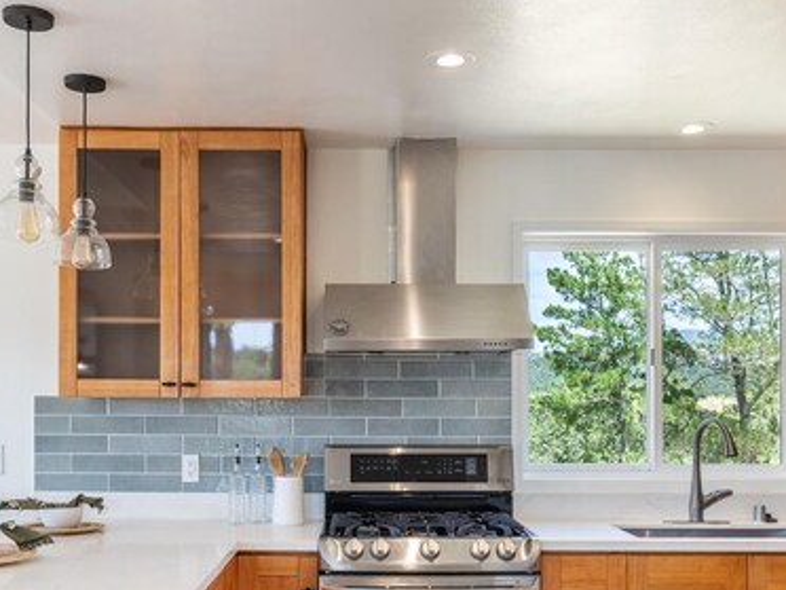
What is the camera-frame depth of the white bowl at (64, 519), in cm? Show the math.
Edge pixels: (39, 519), (83, 517)
Real span across the view ~ 15.4 cm
Apparent span = sqrt((83 - 39)**2 + (519 - 517)**2) = 44 px
Focal length ~ 880 px
Distance from the camera = focal length * real span / apparent span = 880 * 15.4 / 44 = 308.0 cm
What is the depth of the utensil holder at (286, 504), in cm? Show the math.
Edge pixels: (288, 475), (287, 527)
Real span across the view ~ 19.6 cm
Apparent span = sqrt((288 - 287)**2 + (527 - 475)**2) = 52 px
Distance from the camera = focal length * real span / apparent span = 880 * 19.6 / 52 = 331.7 cm
